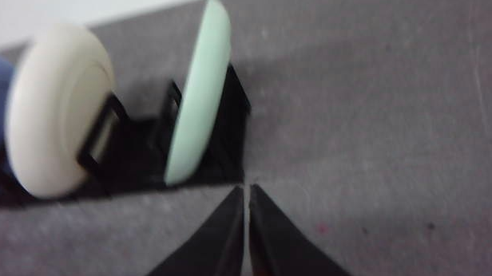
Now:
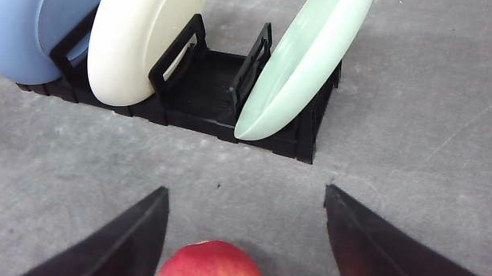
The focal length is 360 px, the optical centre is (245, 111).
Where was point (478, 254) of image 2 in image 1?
[390, 205]
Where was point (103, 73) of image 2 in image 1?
[30, 171]
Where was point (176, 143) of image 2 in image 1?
[123, 211]
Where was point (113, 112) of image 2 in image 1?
[60, 205]
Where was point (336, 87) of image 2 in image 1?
[249, 113]
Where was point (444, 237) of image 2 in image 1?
[360, 202]
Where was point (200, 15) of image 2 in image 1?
[113, 95]
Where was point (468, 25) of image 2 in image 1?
[339, 31]
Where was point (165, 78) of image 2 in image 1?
[95, 157]
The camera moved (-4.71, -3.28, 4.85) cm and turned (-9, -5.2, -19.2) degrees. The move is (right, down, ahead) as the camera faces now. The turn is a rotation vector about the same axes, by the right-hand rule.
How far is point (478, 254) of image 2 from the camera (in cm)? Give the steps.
In image 1: (390, 205)
Lens distortion: small
With the camera's turn undone = (390, 205) rotated by (9, 5.2, 19.2) degrees = (392, 197)
Shift in x = 392 - 478 = -86 px
Pixels from centre = 392 - 245 = 147 px
Depth = (focal length × move right - pixels from centre × move ahead) / shift = (360 × (-4.71) - 147 × 4.85) / (-86) = (-1695.6 - 712.95) / (-86) = -2408.55 / (-86) = 28.0 cm
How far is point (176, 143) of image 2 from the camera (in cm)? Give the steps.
In image 1: (123, 211)
Lens distortion: small
With the camera's turn undone = (123, 211) rotated by (9, 5.2, 19.2) degrees = (145, 114)
Shift in x = 145 - 176 = -31 px
Pixels from centre = 145 - 245 = -100 px
Depth = (focal length × move right - pixels from centre × move ahead) / shift = (360 × (-4.71) - (-100) × 4.85) / (-31) = (-1695.6 - (-485)) / (-31) = -1210.6 / (-31) = 39.1 cm
